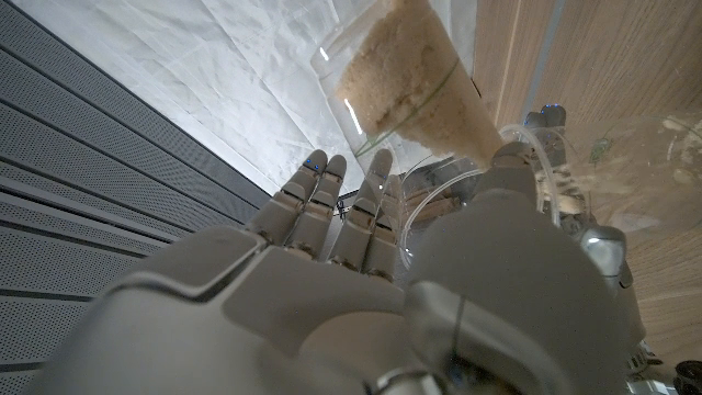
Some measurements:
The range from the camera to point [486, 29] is 57.2 cm.
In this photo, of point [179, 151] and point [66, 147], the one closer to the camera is point [66, 147].
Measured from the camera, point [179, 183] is 144.9 cm away.
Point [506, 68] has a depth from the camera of 53.7 cm.
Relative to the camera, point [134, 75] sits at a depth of 57.4 cm.
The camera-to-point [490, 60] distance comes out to 59.7 cm.
